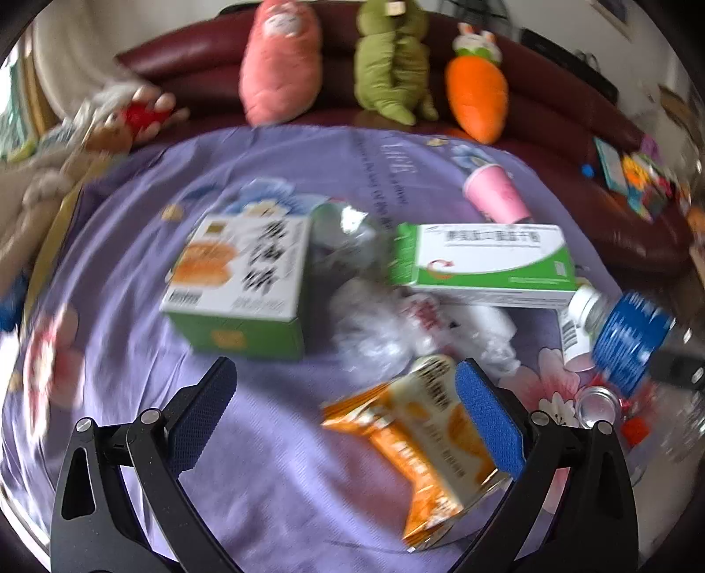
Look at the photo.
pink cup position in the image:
[496, 194]
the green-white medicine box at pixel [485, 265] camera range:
0.198 metres
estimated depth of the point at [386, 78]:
0.595 metres
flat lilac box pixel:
no flat lilac box visible
